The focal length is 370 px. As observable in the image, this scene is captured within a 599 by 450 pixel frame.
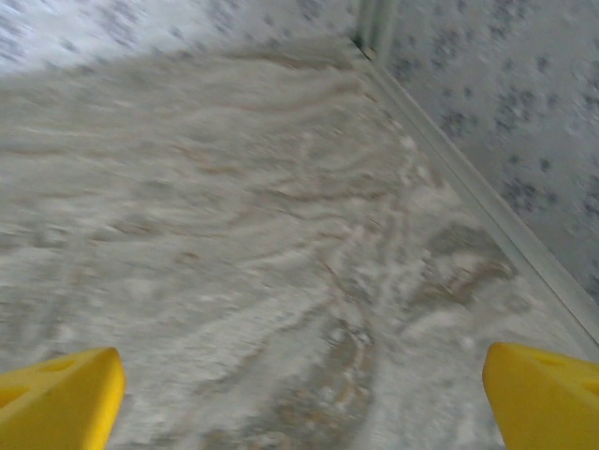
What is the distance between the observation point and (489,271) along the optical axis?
0.901 feet

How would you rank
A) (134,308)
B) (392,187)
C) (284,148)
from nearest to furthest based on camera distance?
(134,308)
(392,187)
(284,148)

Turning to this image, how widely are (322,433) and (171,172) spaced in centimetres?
23.3

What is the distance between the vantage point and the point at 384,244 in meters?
0.284

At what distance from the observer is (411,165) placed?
0.339m

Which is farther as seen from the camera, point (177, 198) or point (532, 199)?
point (532, 199)

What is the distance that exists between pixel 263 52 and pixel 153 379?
1.229 ft

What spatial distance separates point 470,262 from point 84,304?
0.277 metres

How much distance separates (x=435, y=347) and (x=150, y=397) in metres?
0.179

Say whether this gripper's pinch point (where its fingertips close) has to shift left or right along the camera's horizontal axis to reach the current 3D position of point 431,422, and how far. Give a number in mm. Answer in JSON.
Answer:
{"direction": "right", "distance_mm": 75}

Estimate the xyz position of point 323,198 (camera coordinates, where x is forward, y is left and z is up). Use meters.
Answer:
(0.309, -0.019, 0.023)

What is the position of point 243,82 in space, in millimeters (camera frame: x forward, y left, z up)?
(402, 63, 158)

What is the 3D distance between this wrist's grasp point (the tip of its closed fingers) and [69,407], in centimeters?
5.2

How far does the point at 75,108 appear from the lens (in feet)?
1.188

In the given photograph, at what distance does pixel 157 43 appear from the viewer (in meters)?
0.424

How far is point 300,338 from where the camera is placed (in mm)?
237

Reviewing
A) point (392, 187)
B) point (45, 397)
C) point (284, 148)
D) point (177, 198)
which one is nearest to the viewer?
point (45, 397)

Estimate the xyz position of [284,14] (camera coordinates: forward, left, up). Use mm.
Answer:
(453, 20, 263)

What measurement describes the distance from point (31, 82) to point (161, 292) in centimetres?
30.3

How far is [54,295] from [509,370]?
0.881 feet

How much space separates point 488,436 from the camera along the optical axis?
0.208 metres

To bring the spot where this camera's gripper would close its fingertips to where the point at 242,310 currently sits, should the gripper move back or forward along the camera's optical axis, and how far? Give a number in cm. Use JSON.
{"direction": "forward", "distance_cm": 15.3}

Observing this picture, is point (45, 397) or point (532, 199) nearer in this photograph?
point (45, 397)

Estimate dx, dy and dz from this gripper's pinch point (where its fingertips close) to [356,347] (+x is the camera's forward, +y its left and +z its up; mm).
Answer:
(142, -35, -43)

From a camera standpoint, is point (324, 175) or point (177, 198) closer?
point (177, 198)

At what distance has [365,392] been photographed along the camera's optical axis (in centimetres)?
21.9

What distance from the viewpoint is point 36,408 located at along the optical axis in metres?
0.066
